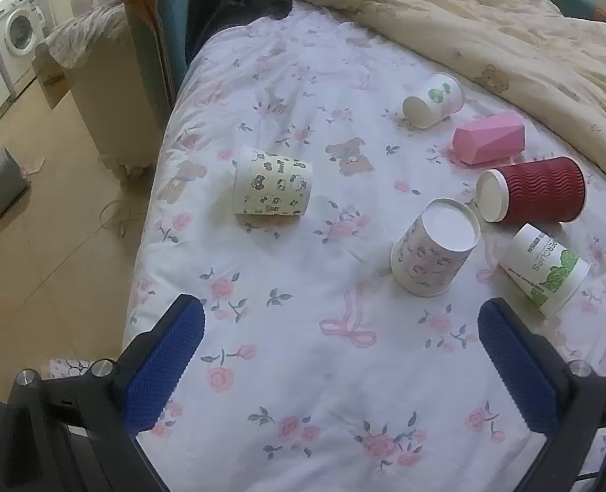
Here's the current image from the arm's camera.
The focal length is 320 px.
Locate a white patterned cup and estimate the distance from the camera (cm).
(436, 245), 23.2 centimetres
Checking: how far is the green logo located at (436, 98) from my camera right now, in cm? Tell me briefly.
37.9 centimetres.
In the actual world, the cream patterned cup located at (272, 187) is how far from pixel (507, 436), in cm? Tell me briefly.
Best guess: 29.9 centimetres.
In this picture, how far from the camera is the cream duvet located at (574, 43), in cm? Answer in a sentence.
That's 51.7 centimetres.
